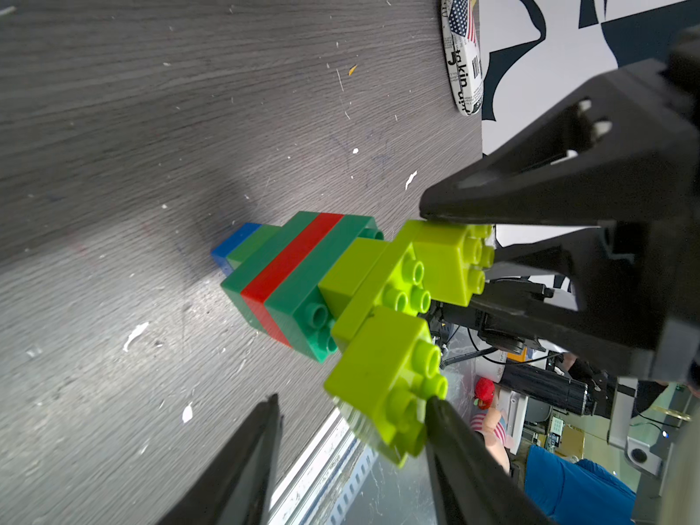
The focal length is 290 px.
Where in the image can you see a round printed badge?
[466, 59]

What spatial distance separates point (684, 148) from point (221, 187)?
0.193 metres

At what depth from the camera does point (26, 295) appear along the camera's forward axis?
0.122 meters

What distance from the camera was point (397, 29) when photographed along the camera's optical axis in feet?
0.975

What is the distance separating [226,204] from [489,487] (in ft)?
0.588

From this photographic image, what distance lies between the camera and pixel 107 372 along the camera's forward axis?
0.148 meters

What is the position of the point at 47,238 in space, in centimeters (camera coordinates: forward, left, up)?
(12.4, 12.9, 1.0)

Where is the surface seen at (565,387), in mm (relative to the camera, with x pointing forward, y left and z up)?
(650, -467, -253)

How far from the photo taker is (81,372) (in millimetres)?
140

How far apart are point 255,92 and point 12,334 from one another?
0.167 meters

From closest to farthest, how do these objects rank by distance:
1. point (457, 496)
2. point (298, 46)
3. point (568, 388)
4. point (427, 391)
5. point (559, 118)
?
point (457, 496)
point (427, 391)
point (559, 118)
point (298, 46)
point (568, 388)

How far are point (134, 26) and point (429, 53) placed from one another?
32.7cm

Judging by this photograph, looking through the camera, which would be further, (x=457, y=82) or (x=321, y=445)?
(x=457, y=82)

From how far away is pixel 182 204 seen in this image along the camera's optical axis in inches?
6.44

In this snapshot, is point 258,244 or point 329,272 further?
point 258,244

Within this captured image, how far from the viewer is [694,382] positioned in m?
0.108

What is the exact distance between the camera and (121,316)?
0.149m

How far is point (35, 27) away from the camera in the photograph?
0.369 feet
